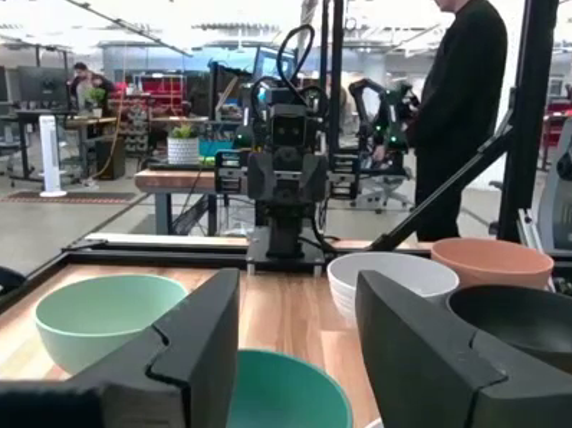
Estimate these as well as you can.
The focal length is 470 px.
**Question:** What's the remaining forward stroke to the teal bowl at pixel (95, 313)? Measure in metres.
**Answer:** 0.339m

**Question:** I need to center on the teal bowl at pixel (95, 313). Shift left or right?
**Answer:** left

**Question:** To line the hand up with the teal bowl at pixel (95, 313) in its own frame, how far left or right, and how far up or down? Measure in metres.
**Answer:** left: 0.194m, down: 0.220m

